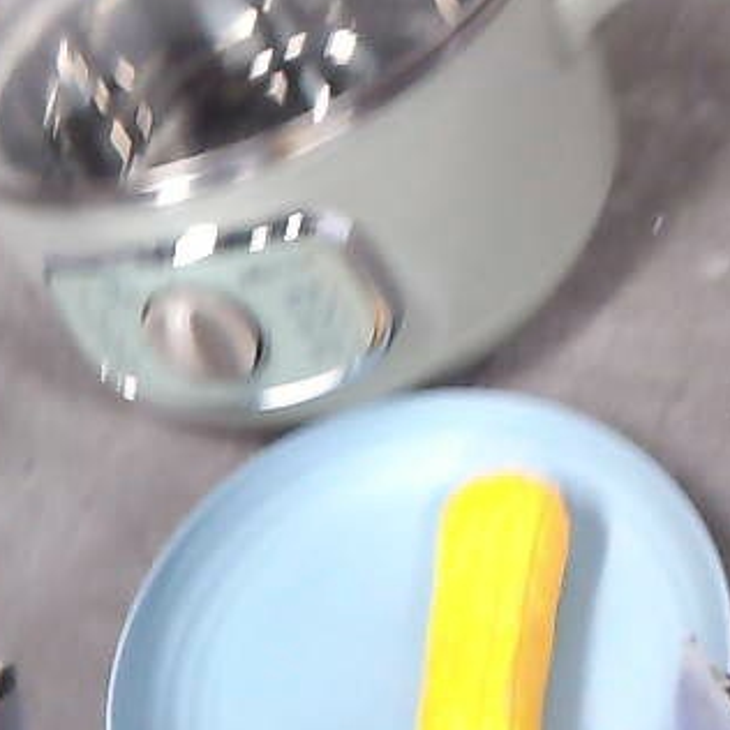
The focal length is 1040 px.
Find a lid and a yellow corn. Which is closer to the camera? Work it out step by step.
Lid: pixel (123, 68), depth ≈ 45.7 cm
Yellow corn: pixel (504, 527), depth ≈ 31.9 cm
Compare the depths: 31.9 < 45.7
Closer to the camera: yellow corn
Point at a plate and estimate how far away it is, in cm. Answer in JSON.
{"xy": [269, 668], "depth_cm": 35.9}
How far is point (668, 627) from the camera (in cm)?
32.0
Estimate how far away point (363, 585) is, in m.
0.37
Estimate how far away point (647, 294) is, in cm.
40.5
